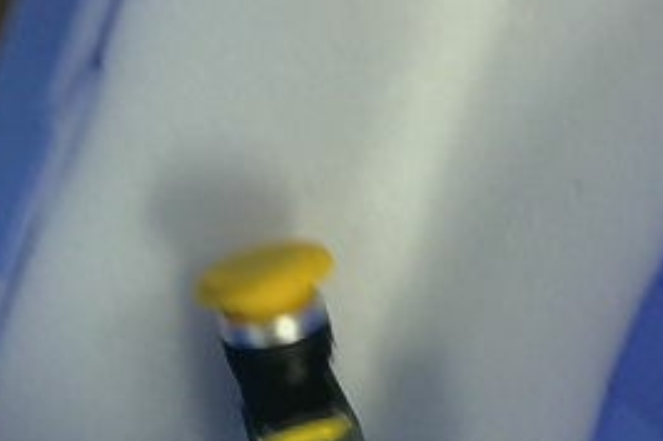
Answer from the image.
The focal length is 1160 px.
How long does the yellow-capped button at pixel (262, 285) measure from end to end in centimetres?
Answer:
3.7
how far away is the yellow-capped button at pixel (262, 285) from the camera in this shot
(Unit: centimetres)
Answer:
30.5
